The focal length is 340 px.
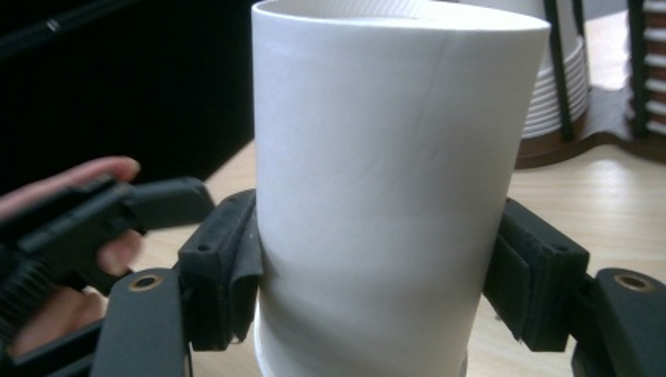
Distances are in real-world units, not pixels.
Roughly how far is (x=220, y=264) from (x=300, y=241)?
0.016m

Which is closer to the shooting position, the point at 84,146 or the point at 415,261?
the point at 415,261

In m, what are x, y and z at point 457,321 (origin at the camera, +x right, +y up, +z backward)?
(0.028, -0.029, -0.076)

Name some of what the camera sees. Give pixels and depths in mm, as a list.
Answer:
- cup (385, 195): 56 mm

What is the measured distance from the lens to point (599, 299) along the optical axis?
0.060m

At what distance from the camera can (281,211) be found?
0.065 metres

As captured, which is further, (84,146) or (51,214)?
(84,146)

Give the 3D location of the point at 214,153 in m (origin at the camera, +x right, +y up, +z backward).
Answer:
(-0.477, 0.143, -1.380)

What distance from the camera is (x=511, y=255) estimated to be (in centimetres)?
7.3

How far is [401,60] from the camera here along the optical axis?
47 millimetres

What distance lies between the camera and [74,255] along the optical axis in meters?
0.146

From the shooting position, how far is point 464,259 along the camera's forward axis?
6.7 cm

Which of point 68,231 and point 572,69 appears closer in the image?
point 68,231

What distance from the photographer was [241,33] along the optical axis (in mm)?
1423

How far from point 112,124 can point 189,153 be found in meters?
0.268

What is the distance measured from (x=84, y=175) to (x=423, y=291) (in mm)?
170

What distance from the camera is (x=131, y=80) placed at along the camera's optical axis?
1.164 m

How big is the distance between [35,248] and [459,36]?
0.172 m
